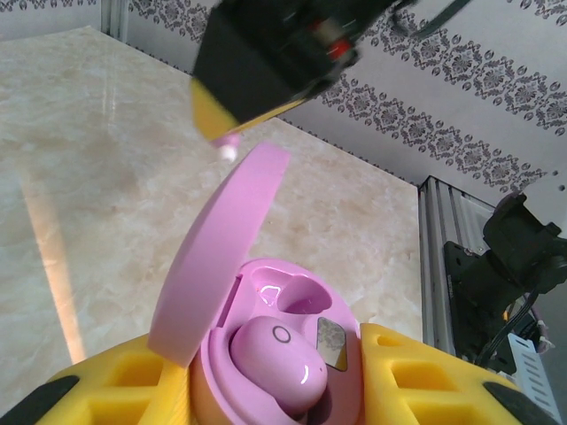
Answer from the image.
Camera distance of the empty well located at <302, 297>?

0.105 m

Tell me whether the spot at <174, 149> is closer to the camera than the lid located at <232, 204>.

no

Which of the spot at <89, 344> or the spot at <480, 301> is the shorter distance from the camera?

the spot at <89, 344>

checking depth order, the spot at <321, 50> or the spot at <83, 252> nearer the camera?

the spot at <321, 50>

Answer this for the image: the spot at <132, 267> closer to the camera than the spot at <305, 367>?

no

